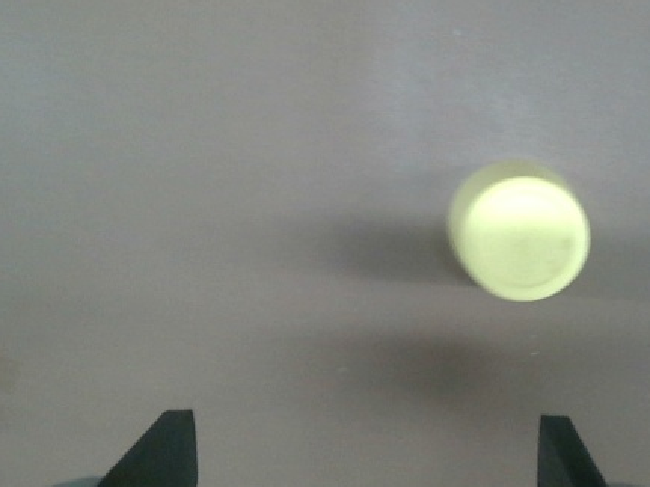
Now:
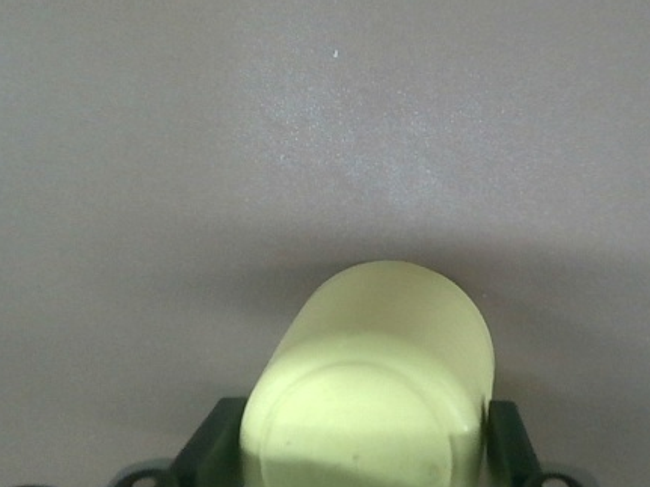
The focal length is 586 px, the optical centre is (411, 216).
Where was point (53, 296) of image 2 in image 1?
[290, 203]
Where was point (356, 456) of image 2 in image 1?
[518, 241]
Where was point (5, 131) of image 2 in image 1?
[249, 102]
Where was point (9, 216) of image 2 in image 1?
[257, 156]
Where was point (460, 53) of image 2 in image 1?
[537, 23]
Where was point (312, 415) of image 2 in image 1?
[493, 222]
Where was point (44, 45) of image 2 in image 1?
[268, 45]
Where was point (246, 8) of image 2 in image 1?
[396, 7]
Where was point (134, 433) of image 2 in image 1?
[349, 284]
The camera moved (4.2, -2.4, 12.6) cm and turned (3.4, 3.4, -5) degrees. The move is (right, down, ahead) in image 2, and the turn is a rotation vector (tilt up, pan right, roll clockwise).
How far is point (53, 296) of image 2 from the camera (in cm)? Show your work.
Same point in image 1: (290, 203)
Lens distortion: small
With the camera's turn undone = (290, 203) rotated by (-3.4, -3.4, 5) degrees = (253, 226)
Parallax in x = 253 - 53 = 200 px
Pixels from centre = 253 - 411 = -158 px
Depth = (focal length * move right - pixels from centre * move ahead) / parallax = (586 * 4.2 - (-158) * 12.6) / 200 = (2461.2 - (-1990.8)) / 200 = 4452 / 200 = 22.3 cm
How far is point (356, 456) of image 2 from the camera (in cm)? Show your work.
Same point in image 1: (518, 241)
Lens distortion: small
With the camera's turn undone = (518, 241) rotated by (-3.4, -3.4, 5) degrees = (479, 283)
Parallax in y = 283 - 456 = -173 px
Pixels from centre = 283 - 216 = 67 px
Depth = (focal length * move down - pixels from centre * move ahead) / parallax = (586 * (-2.4) - 67 * 12.6) / (-173) = (-1406.4 - 844.2) / (-173) = -2250.6 / (-173) = 13.0 cm
